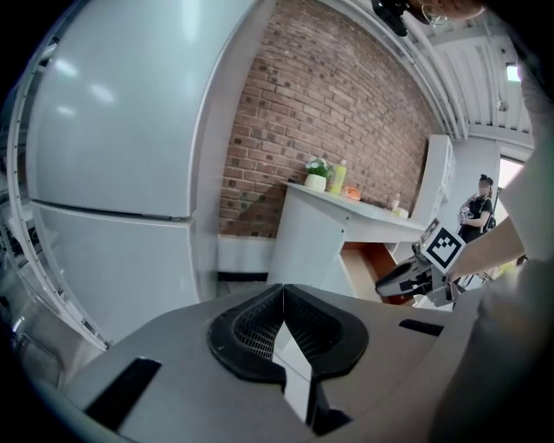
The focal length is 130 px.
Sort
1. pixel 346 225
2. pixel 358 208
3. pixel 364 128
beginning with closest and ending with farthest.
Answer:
1. pixel 358 208
2. pixel 346 225
3. pixel 364 128

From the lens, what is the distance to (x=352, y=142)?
0.786m

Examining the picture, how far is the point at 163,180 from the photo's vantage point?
114mm

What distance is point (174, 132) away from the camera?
0.331ft

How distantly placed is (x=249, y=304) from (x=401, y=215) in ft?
4.512

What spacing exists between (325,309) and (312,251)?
36.1 cm

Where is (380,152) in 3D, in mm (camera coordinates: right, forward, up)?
(848, 878, 588)

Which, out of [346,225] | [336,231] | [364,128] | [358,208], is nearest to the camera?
[358,208]

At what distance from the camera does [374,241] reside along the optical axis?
333 millimetres

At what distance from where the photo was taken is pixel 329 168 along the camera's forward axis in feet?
2.351

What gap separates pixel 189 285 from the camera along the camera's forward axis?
0.171 meters

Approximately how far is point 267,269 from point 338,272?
726 millimetres

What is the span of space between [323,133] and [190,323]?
956 millimetres

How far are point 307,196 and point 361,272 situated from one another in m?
0.353

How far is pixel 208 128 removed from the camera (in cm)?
16.7

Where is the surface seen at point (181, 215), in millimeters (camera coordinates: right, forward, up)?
(-119, 136, 8)

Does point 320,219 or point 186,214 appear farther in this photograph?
point 320,219

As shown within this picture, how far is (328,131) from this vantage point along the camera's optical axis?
0.719 metres

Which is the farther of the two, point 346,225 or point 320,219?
point 320,219

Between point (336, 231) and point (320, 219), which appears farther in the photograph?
point (320, 219)

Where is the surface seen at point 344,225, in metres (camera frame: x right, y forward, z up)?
(0.149, 0.285, -0.009)

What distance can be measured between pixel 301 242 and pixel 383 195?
1.123 meters

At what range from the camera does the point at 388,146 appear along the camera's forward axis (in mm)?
877
